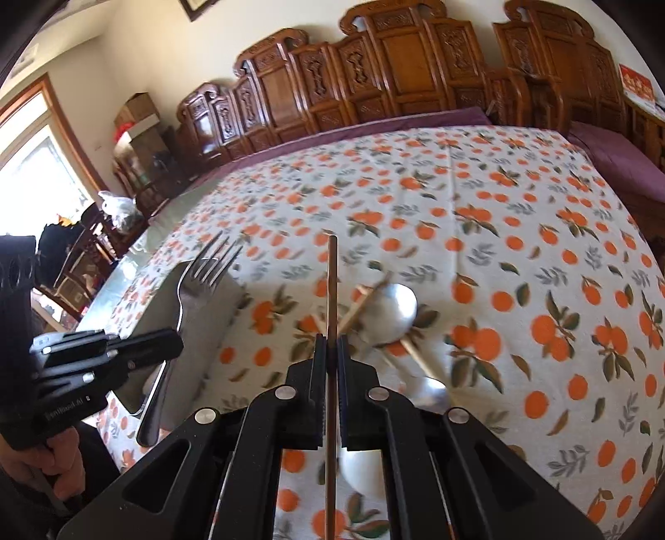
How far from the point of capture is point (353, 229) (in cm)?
31.8

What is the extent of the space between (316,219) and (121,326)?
0.46 metres

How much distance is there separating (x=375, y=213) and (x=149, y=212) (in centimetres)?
187.3

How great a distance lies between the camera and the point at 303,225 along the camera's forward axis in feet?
1.20

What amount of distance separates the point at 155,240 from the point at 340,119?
101.5 cm

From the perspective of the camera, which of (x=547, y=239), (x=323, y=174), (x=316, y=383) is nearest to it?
(x=316, y=383)

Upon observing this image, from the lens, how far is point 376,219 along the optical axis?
31.6 centimetres

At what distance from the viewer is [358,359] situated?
200 mm

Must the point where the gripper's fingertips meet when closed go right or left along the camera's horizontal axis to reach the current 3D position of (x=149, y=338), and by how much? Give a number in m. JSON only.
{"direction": "left", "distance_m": 0.114}

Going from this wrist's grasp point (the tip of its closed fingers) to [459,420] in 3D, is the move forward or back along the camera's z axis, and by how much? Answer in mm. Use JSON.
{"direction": "back", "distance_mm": 66}

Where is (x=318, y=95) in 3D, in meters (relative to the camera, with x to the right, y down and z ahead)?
(-0.062, -0.949, 1.062)

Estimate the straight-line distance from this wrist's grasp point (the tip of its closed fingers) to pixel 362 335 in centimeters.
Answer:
8.9

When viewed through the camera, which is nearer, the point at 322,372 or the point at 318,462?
the point at 322,372

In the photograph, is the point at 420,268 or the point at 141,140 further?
the point at 141,140

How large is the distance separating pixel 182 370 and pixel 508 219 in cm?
38.8

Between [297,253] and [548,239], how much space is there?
0.30 metres

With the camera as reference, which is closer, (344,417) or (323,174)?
(344,417)

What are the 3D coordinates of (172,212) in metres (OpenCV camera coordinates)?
(-0.596, -0.255, 0.804)

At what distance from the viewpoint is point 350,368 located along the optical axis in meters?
0.10

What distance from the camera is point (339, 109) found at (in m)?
1.08

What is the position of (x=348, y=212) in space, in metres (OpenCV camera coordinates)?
(0.024, -0.095, 0.347)

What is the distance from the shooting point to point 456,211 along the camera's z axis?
0.906ft

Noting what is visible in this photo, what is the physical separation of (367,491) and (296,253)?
0.28m

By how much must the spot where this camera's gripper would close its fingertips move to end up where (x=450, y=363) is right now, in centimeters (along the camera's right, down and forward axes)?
(8.8, 2.6, 4.1)

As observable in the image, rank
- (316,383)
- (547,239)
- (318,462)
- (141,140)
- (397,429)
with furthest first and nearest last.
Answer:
(141,140), (547,239), (318,462), (316,383), (397,429)

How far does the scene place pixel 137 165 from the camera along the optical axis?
4.730 ft

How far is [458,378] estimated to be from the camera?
0.526 ft
